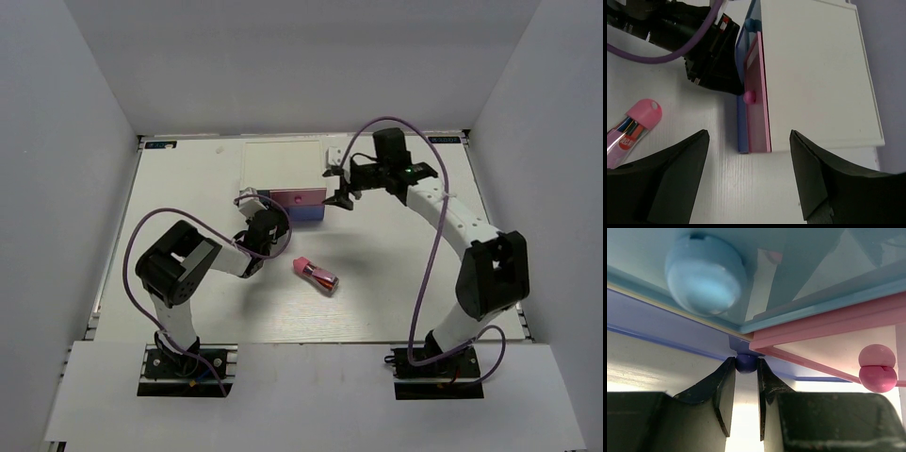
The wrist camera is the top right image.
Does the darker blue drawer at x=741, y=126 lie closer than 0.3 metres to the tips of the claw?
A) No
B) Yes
B
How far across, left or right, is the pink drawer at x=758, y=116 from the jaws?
Right: 0.009 metres
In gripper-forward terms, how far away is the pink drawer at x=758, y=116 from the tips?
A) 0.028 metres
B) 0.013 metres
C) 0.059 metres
C
